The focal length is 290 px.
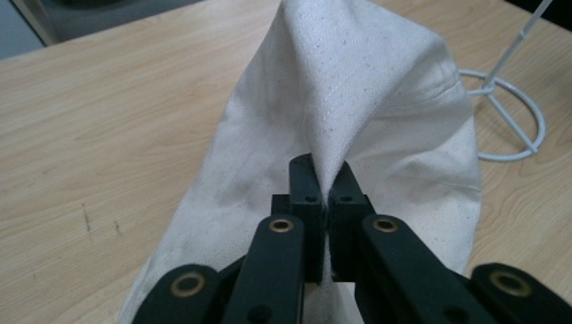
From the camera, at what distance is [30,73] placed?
0.352m

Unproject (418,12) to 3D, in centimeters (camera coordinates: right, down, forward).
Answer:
(20.3, -22.9, 44.5)

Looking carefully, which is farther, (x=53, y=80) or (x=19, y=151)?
(x=53, y=80)

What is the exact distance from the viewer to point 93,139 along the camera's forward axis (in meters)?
0.296

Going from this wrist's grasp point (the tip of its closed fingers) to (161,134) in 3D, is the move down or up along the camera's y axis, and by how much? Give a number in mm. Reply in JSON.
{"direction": "up", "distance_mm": 31}

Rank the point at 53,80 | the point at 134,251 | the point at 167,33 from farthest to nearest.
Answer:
the point at 167,33
the point at 53,80
the point at 134,251

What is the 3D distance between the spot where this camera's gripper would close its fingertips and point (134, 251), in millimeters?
192

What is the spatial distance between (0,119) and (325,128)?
38.1 centimetres

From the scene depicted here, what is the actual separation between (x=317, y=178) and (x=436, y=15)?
470 millimetres

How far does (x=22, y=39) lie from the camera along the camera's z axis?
1.096 m

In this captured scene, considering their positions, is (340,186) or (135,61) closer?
(340,186)

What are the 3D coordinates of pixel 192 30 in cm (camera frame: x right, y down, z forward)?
(-13.2, -18.5, 40.8)

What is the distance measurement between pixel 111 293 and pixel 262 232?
0.207 metres

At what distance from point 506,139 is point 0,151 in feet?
1.683

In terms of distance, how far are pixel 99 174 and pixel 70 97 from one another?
0.405 feet

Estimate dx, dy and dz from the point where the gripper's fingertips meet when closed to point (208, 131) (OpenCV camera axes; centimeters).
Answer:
(-9.1, -3.4, 19.2)

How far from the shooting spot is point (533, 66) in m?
0.376

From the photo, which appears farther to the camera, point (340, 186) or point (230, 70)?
point (230, 70)

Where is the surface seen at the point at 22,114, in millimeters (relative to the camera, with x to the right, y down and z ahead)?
(-285, -52, 314)

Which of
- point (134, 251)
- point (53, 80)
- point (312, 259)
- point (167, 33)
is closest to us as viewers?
point (312, 259)

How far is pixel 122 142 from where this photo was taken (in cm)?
29.5

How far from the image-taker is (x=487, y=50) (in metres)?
0.394

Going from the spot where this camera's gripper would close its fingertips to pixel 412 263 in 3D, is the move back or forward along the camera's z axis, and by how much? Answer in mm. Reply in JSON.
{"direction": "back", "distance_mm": 53}

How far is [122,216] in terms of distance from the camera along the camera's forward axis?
24.9 cm

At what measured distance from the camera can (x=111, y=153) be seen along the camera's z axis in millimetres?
286

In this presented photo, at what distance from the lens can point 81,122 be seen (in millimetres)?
309

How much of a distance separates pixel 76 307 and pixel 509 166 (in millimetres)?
392
